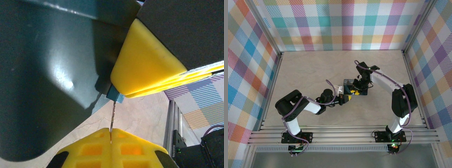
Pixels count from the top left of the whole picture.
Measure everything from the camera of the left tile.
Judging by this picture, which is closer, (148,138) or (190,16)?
(190,16)

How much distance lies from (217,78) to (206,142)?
0.34 metres

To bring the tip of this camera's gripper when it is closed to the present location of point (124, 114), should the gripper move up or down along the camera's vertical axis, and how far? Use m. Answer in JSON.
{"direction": "down", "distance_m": 0.024}

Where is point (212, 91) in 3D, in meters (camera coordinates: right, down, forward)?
(0.419, 0.028, 0.559)

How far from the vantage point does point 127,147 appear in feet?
0.23

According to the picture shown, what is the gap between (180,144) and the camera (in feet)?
1.31

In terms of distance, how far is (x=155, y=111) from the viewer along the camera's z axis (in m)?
0.40

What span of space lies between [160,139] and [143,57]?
33.1 cm

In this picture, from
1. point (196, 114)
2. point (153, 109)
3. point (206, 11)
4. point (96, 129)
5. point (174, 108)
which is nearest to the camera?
point (206, 11)

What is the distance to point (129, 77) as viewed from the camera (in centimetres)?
7.3

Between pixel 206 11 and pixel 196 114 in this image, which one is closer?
pixel 206 11

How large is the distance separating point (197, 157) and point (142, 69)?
1.168ft

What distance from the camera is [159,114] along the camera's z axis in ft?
1.35

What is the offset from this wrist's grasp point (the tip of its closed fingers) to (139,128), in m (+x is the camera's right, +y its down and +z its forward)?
(0.060, 0.058, 0.194)

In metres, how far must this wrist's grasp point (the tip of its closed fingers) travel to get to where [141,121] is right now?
0.23

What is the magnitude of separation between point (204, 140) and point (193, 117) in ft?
1.11

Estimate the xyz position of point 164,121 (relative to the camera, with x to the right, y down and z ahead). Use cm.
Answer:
(16.6, 11.3, 41.8)

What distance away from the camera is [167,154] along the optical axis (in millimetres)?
61

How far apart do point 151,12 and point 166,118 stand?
438 mm

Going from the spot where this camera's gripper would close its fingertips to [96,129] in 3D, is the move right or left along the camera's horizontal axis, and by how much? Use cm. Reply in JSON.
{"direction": "left", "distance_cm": 2.0}

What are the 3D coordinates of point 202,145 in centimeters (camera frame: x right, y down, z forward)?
(22.3, 14.6, 32.8)

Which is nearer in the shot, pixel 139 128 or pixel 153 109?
pixel 139 128

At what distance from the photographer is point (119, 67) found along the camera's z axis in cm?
7.5

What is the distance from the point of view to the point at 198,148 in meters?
0.33

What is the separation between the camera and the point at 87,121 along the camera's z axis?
0.19 metres

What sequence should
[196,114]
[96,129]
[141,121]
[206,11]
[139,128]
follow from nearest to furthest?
[206,11] < [96,129] < [139,128] < [141,121] < [196,114]
